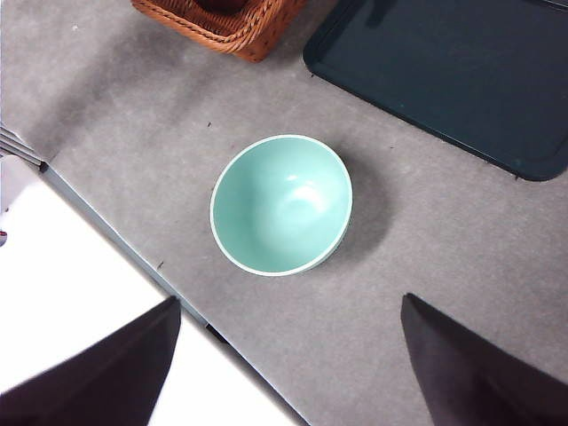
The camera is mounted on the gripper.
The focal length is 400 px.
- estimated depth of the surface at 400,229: 13.4 inches
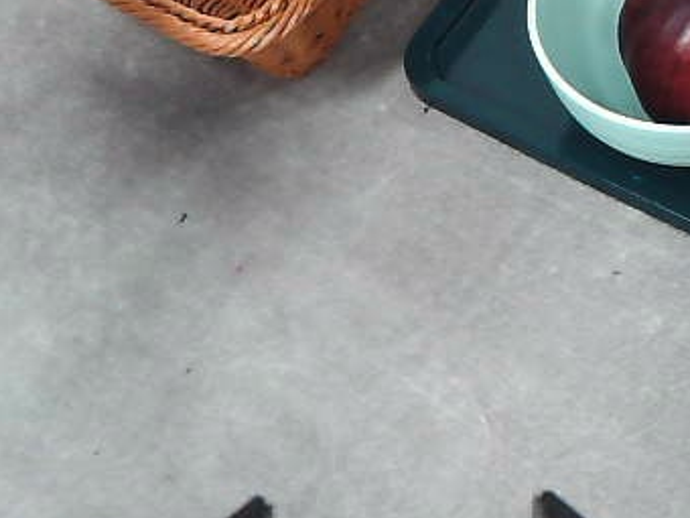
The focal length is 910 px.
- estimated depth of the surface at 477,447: 13.1 inches
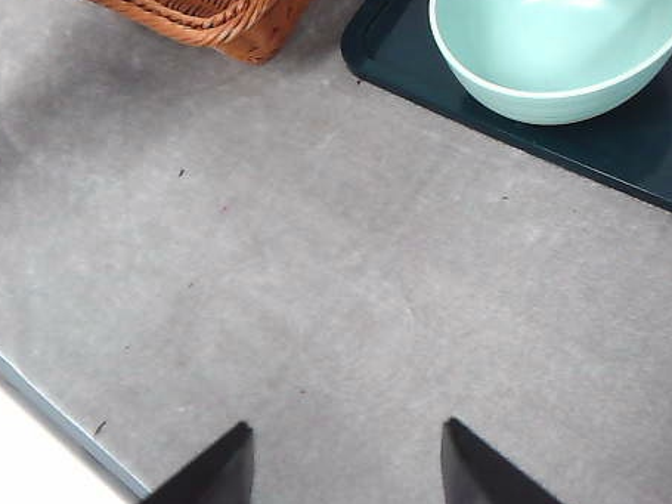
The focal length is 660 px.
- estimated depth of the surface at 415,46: 15.7 inches
